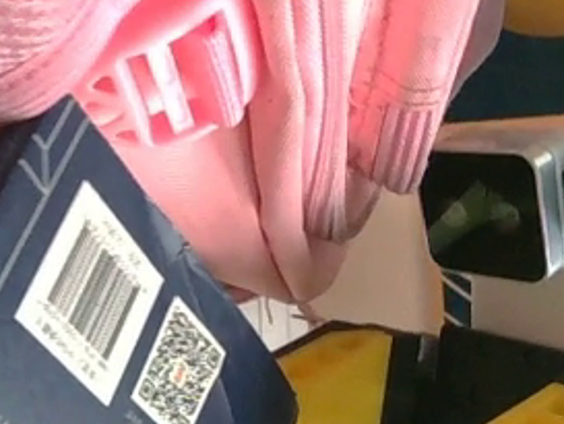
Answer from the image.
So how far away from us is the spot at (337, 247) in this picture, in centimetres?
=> 22.0 cm
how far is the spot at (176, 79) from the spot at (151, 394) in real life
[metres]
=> 0.064 m
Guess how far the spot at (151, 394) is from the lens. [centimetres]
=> 16.8 cm
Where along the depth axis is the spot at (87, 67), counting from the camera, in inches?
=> 5.4 in
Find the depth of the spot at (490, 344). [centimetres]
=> 26.4 cm
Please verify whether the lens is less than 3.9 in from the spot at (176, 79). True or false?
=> false
